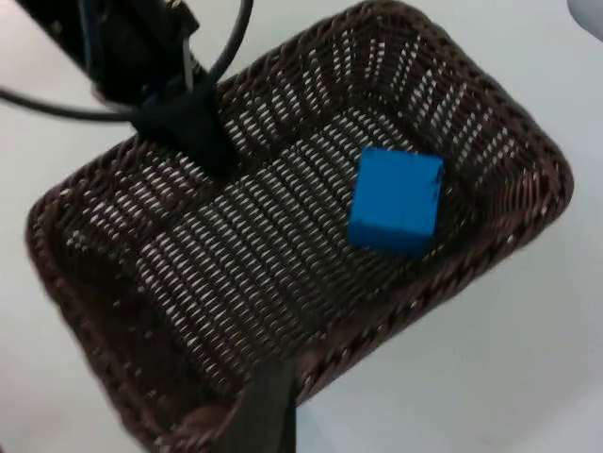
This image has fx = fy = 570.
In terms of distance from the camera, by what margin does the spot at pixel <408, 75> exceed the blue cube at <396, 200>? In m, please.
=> Just about 0.076 m.
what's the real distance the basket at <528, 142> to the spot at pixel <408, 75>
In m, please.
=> That's roughly 0.115 m.
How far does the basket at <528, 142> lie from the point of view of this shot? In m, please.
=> Roughly 0.361 m from the viewpoint.
